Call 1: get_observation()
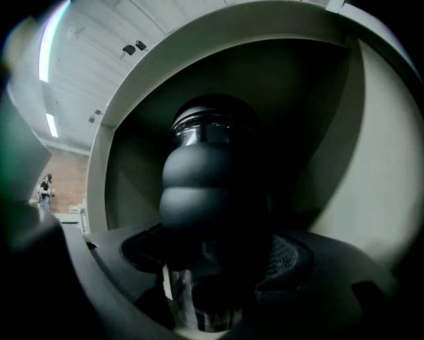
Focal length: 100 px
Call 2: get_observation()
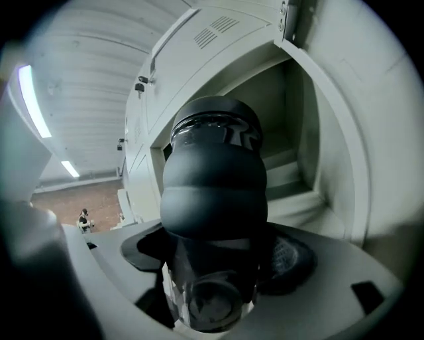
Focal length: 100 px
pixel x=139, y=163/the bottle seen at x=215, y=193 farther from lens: pixel x=139, y=163
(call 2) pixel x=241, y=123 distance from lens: 8 centimeters
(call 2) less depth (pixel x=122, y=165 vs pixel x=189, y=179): pixel x=189, y=179
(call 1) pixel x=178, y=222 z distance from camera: 7 centimeters
